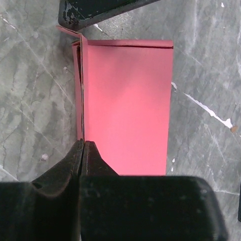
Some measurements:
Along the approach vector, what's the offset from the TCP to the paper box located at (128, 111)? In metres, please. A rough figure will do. 0.03 m
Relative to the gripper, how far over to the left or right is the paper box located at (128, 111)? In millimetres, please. right by 33 mm
